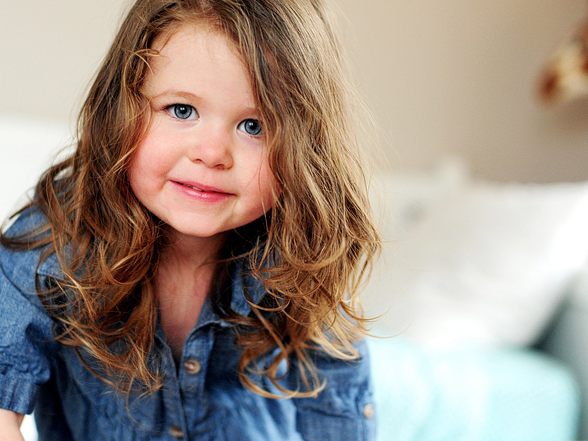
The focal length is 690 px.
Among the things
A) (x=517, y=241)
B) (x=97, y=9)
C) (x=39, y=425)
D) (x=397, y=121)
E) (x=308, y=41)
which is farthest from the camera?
(x=397, y=121)

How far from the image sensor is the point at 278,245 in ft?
2.01

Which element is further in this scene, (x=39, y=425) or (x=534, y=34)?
(x=534, y=34)

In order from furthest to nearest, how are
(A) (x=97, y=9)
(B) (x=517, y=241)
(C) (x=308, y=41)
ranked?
(A) (x=97, y=9), (B) (x=517, y=241), (C) (x=308, y=41)

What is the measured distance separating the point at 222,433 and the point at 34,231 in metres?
0.27

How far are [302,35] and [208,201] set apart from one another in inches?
6.1

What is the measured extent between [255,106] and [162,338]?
9.1 inches

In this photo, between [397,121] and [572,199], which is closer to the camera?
[572,199]

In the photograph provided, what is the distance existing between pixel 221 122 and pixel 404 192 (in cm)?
144

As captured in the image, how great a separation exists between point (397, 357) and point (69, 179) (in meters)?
0.75

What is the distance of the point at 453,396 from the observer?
118 centimetres

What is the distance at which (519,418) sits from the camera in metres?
1.22

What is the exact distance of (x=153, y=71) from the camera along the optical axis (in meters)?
0.55

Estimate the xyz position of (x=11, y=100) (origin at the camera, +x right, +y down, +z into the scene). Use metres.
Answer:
(-0.73, -0.31, 1.72)

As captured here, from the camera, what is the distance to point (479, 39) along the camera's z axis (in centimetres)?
199

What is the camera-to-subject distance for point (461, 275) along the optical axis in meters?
1.42

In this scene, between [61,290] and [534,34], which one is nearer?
[61,290]

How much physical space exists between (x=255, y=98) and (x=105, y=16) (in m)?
1.30

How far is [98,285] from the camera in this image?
569 millimetres

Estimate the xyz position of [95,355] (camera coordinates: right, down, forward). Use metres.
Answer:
(-0.17, 0.12, 0.59)

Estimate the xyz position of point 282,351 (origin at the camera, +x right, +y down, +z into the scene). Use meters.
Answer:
(-0.01, 0.12, 0.64)

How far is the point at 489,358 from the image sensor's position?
4.20 feet

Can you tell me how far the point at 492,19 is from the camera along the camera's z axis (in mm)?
1990
